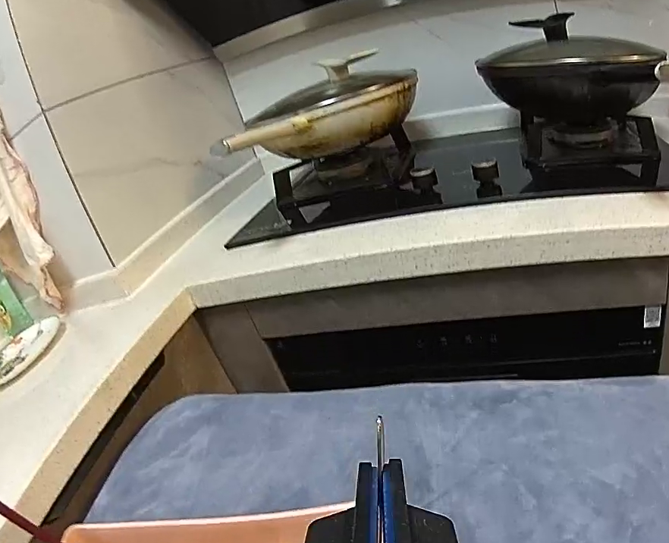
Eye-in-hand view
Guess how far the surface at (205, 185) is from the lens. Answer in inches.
40.1 in.

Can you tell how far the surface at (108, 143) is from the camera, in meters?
0.762 m.

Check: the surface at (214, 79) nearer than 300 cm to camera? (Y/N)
Y.

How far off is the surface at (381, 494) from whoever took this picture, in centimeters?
10.0 cm.

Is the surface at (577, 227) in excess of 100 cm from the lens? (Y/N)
N.

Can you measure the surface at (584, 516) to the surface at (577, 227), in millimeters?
342 mm.

